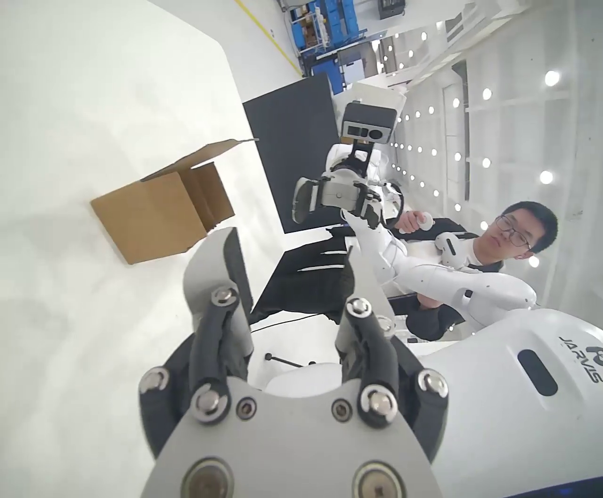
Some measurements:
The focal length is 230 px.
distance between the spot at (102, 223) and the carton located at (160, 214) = 7.9 centimeters
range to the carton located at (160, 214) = 22.7 centimeters
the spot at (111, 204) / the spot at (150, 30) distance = 33.3 centimeters
